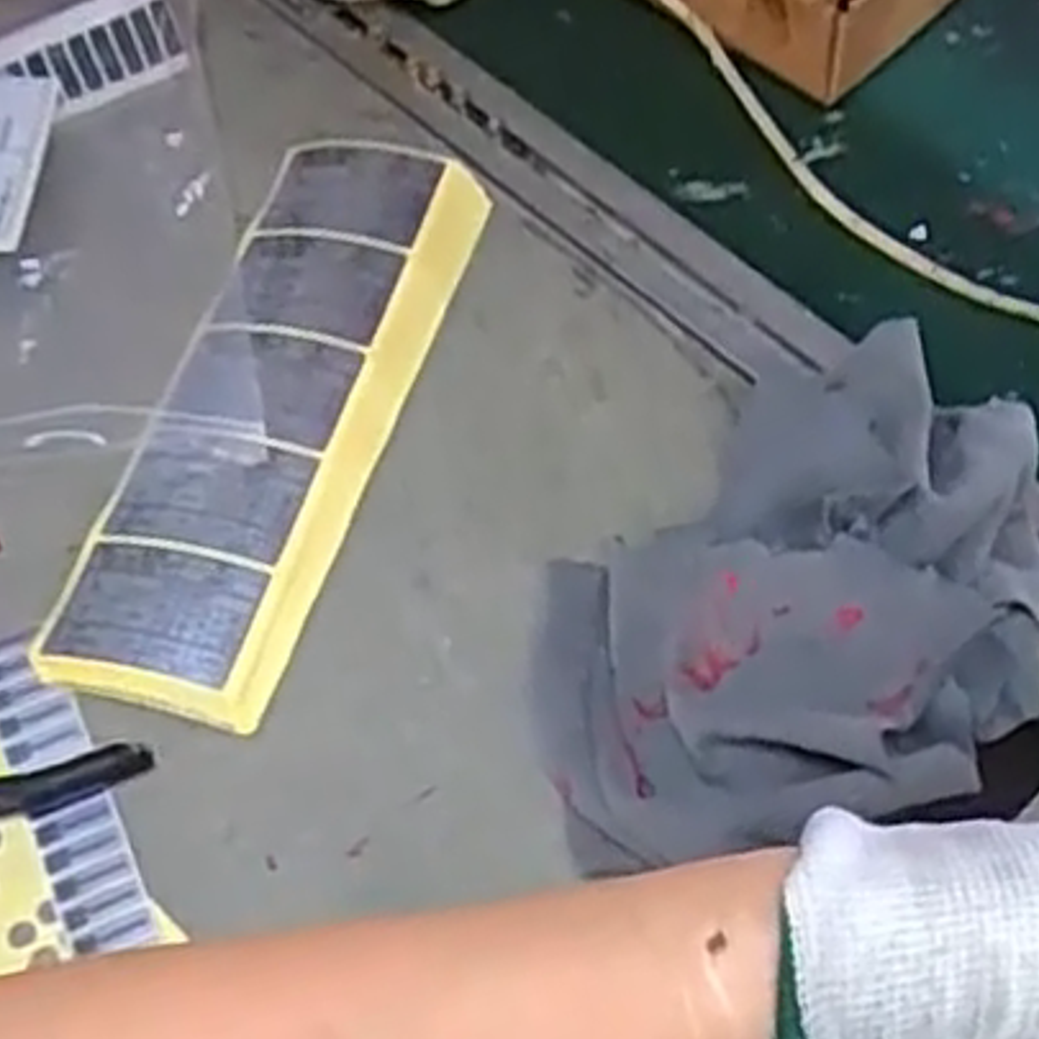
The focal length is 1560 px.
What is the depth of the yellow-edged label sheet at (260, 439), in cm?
63.9
